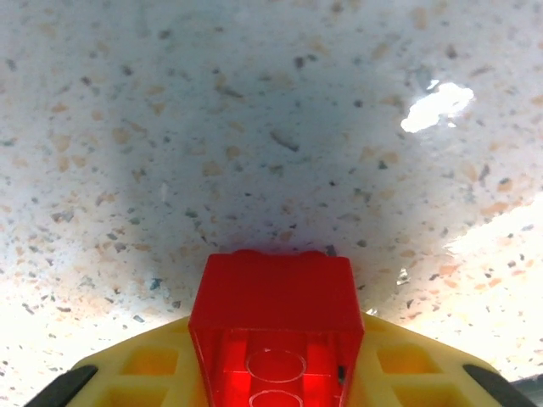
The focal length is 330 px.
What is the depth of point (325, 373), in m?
0.070
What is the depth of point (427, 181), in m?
0.067
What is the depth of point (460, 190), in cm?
6.8
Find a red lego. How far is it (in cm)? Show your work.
Location: (276, 326)
Endpoints: (189, 328), (362, 328)
Apparent size = 362 - 189 = 173 px
Actual size ~ 3.2 cm
Depth = focal length * actual size / apparent size = 330 * 3.2 / 173 = 6.1 cm
